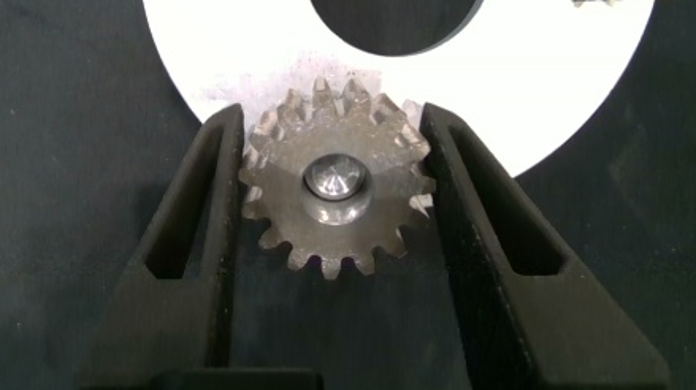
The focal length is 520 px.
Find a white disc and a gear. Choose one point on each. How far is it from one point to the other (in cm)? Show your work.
White disc: at (523, 70), depth ≈ 13.8 cm
Gear: at (333, 175), depth ≈ 11.0 cm
Offset in the image plane ≈ 6.0 cm
Depth offset = 13.8 - 11.0 = 2.8 cm
Distance = √(offset in the image plane² + depth offset²) = √(6.0² + 2.8²) = 6.6 cm
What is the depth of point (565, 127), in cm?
14.0
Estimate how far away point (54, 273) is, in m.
0.162
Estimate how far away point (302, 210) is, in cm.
10.7
